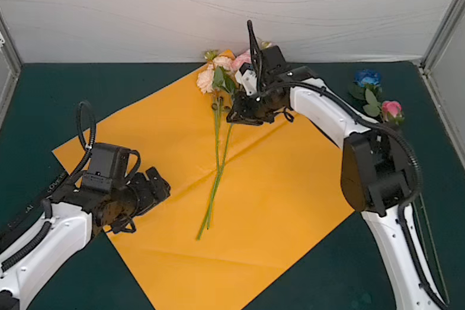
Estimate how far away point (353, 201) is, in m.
0.678
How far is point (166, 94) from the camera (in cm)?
117.3
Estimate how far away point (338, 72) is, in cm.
123.7
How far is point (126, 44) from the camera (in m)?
1.212
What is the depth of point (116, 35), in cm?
119.9
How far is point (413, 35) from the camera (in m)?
1.212
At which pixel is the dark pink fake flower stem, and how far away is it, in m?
(393, 111), 1.087 m
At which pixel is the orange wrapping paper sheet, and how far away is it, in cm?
(243, 199), 103.3 cm
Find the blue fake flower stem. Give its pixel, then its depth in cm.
(366, 88), 114.7 cm
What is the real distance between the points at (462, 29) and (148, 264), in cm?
97.2
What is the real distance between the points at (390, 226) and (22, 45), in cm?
103.3
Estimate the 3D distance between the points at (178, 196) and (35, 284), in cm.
50.3
